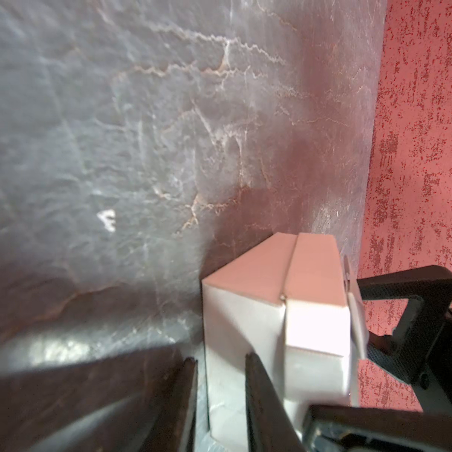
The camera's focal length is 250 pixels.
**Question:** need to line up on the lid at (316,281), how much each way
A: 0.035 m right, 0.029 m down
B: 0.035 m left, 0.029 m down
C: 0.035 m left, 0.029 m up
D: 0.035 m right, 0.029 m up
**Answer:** D: 0.035 m right, 0.029 m up

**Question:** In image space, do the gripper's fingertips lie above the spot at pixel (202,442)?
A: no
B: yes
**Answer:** B: yes

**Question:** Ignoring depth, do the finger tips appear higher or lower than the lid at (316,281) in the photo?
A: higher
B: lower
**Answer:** B: lower

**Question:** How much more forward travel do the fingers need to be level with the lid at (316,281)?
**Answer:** 0.012 m.

